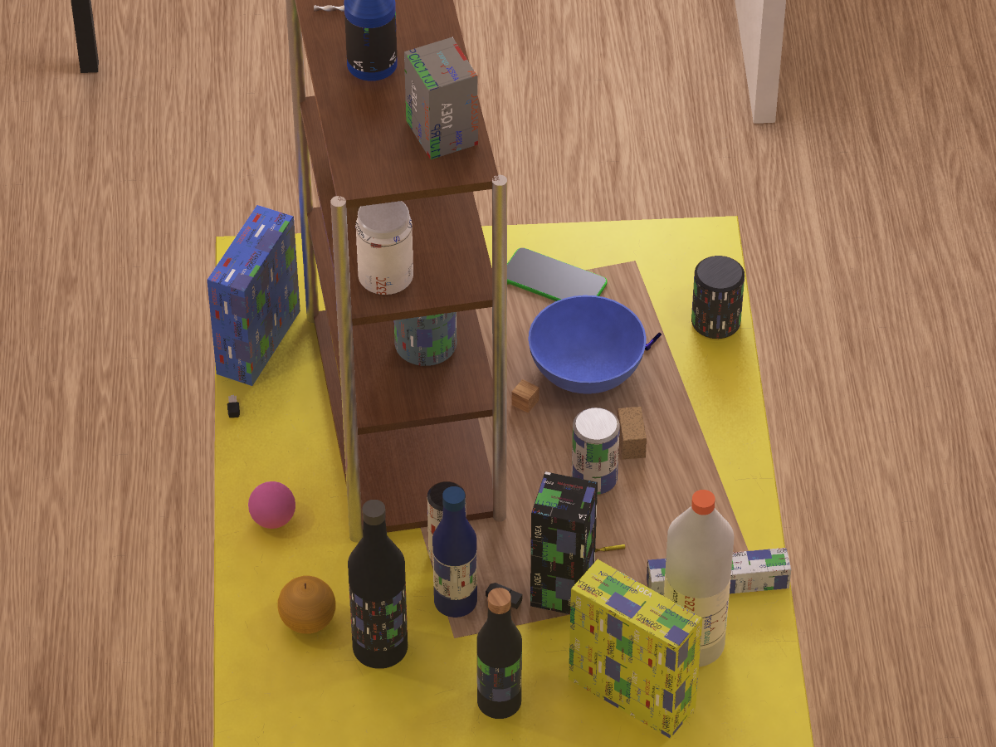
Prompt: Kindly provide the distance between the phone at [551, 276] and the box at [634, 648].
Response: Close to 2.7 feet.

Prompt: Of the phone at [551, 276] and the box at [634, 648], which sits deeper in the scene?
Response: The phone is further away.

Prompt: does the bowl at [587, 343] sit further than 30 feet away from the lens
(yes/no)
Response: no

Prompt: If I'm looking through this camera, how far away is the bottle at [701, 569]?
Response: 14.0 feet from the camera.

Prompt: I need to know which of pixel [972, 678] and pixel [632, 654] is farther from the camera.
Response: Pixel [972, 678], it's more distant.

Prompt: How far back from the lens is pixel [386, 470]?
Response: I'd say 15.2 feet.

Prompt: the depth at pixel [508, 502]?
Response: The camera is 15.1 feet from pixel [508, 502].

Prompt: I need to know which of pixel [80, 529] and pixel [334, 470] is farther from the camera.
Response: Pixel [80, 529] is more distant.

